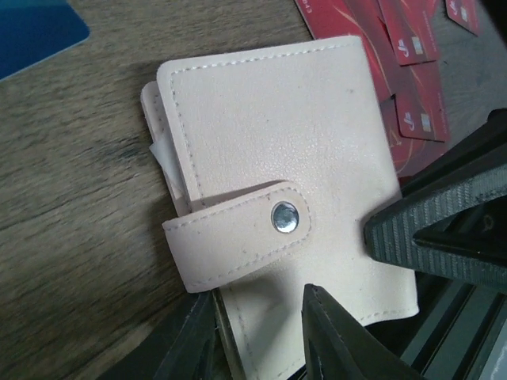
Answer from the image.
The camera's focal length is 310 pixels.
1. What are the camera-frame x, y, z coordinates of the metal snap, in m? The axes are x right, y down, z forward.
(0.008, 0.006, 0.093)
